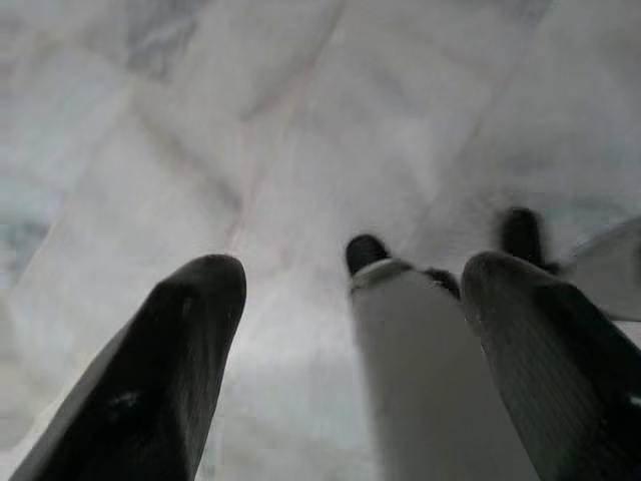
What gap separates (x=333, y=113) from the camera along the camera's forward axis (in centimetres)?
63.4

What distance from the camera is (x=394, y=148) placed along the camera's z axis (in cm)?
63.1

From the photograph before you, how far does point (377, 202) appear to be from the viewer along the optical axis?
0.637m

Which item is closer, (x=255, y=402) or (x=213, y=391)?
(x=213, y=391)

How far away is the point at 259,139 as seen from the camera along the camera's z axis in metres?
0.643

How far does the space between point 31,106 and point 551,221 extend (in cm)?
87.2

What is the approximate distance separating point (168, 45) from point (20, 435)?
69.7 cm

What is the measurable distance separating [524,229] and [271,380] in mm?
460

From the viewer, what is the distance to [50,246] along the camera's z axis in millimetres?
675

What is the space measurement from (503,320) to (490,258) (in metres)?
0.017

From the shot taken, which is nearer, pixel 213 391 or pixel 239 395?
pixel 213 391

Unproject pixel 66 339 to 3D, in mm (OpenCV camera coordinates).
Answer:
(-433, 166, 681)

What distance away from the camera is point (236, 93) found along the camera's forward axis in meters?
0.642

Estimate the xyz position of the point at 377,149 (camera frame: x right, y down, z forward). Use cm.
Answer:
(8.3, -14.1, 63.3)

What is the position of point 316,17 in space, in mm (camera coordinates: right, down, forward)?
(-11, -345, 626)

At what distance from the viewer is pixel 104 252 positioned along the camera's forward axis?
66.9 centimetres

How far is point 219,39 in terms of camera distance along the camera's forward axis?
2.093 ft

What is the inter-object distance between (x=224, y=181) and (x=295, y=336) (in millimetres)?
272

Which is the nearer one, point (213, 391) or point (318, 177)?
point (213, 391)

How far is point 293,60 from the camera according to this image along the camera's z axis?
633 mm

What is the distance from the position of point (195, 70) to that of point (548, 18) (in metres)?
0.549
